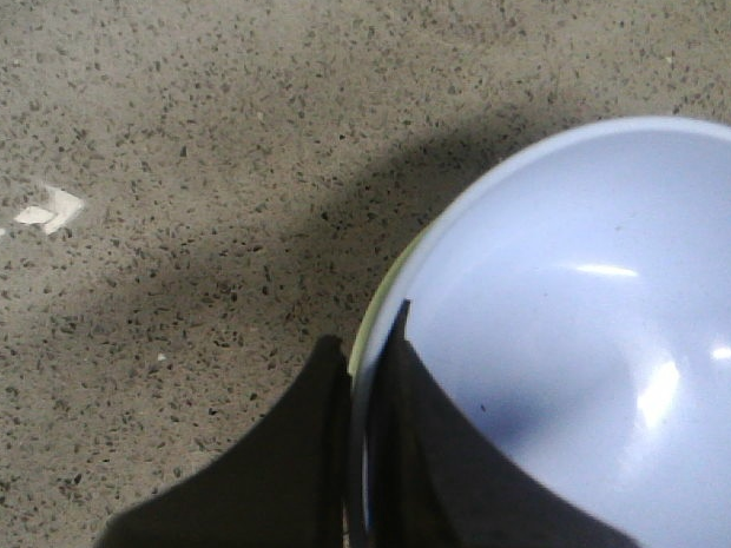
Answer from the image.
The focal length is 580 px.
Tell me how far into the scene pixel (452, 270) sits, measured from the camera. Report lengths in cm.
I'd estimate 15.3 centimeters.
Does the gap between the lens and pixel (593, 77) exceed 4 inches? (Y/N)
Y
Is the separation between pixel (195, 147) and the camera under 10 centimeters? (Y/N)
N
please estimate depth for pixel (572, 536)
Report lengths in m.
Estimated at 0.062 meters.
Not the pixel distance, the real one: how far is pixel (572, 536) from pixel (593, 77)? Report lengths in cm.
About 20.0 centimeters.
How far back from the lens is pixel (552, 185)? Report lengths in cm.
Approximately 14.4 centimeters.
